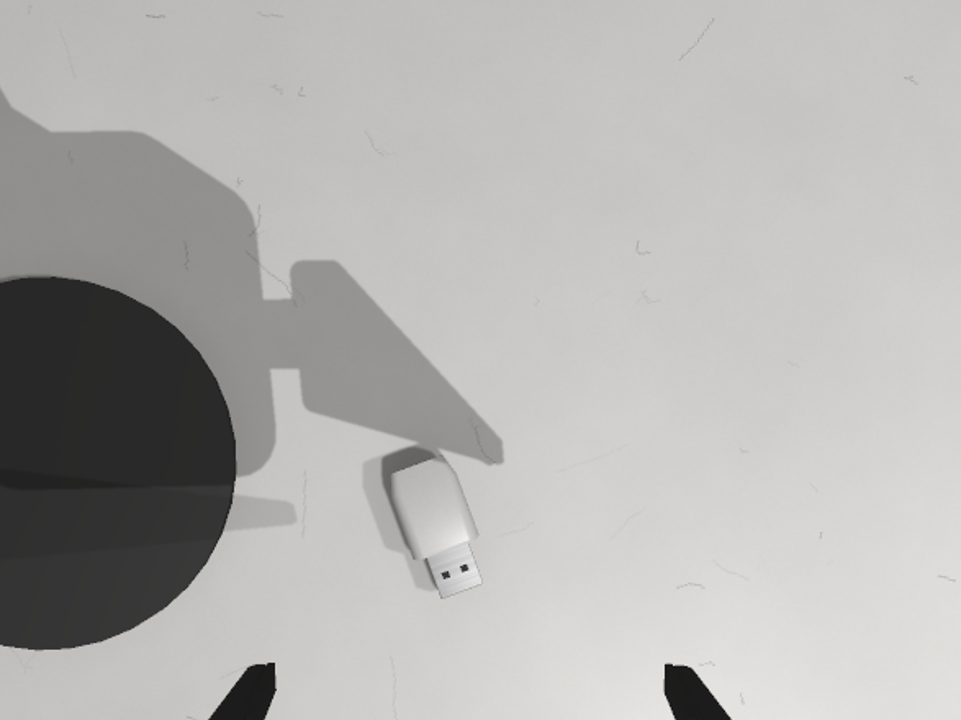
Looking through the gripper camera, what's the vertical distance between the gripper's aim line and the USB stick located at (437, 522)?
A correction of 0.3 cm up.
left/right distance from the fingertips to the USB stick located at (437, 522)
Something like 0.8 cm to the left.
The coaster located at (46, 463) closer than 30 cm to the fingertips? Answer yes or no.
yes
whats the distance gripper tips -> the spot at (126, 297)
Estimated at 14.5 cm.
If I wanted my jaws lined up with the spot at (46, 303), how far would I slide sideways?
I'd say 11.3 cm to the left.
